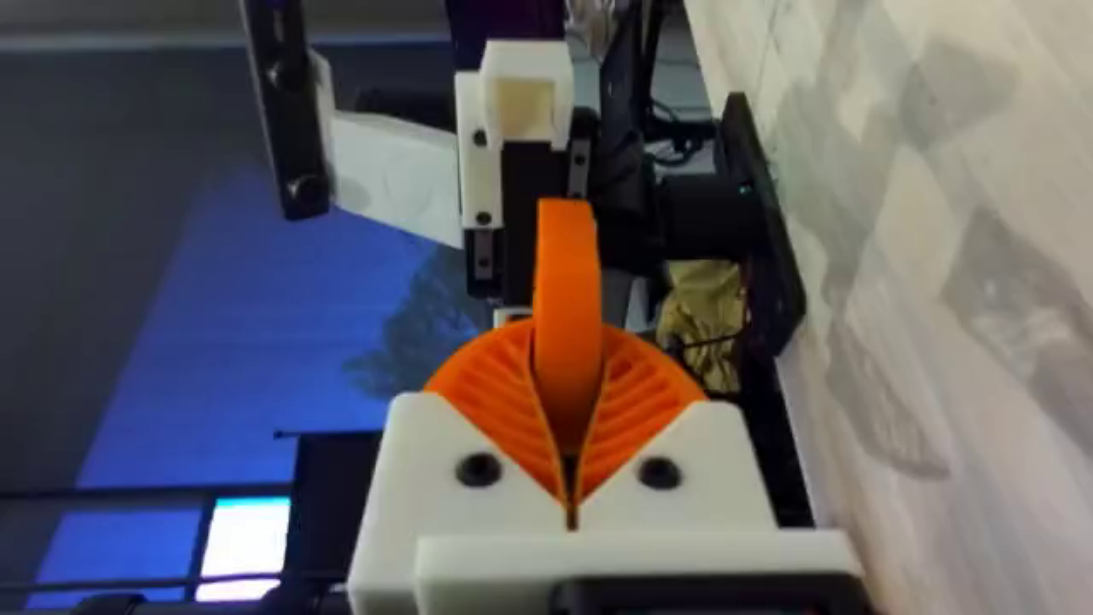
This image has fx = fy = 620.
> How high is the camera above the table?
It's 15.8 centimetres up.
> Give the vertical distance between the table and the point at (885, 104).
Its height is 0.0 centimetres.
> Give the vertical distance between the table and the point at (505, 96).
Its height is 16.9 centimetres.
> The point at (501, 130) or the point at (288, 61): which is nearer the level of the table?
The point at (501, 130) is lower.
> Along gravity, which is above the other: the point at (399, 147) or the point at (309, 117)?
It's the point at (309, 117).
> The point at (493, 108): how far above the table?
It's 17.5 centimetres up.
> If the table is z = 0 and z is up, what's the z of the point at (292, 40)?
It's 28.1 centimetres up.
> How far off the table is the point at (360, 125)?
It's 25.2 centimetres up.
